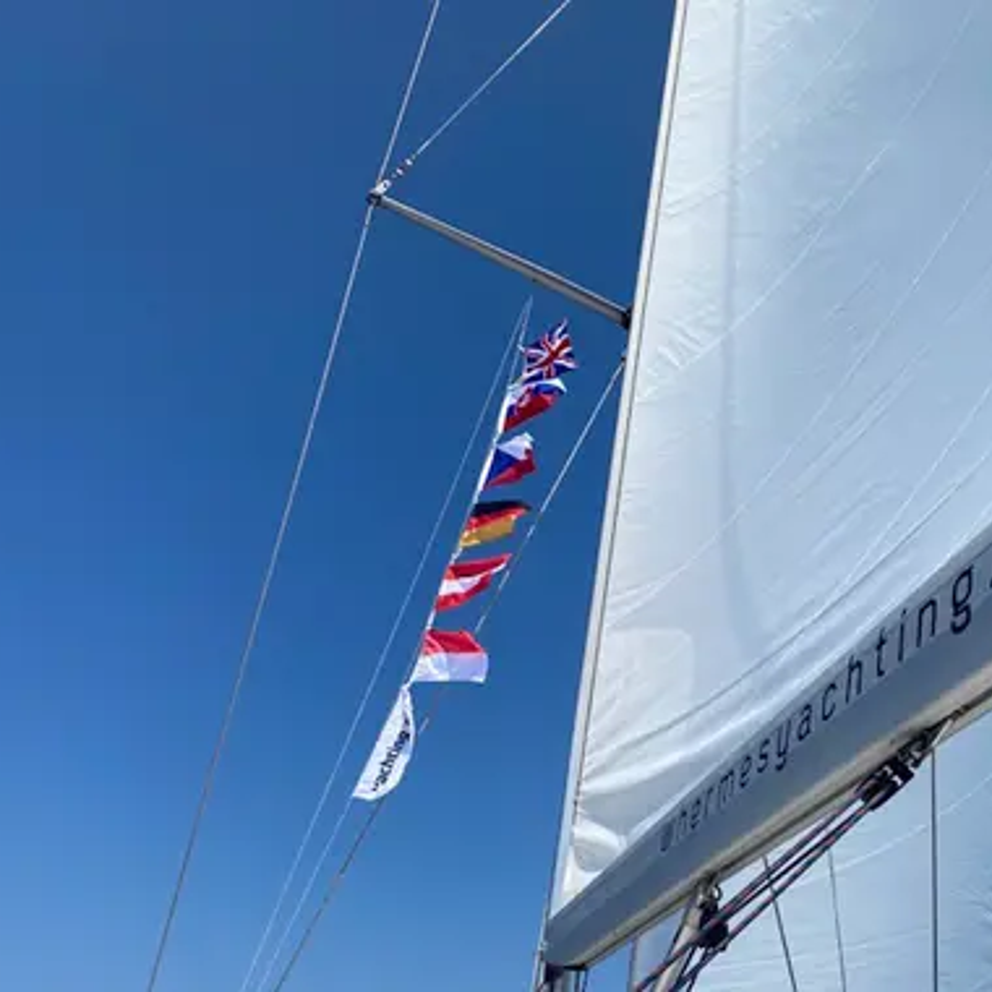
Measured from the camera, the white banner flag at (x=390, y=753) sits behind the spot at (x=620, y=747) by 6.6 ft.
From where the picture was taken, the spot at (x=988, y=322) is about 7.5 ft away.
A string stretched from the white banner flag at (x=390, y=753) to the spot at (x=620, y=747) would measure 7.1 ft.
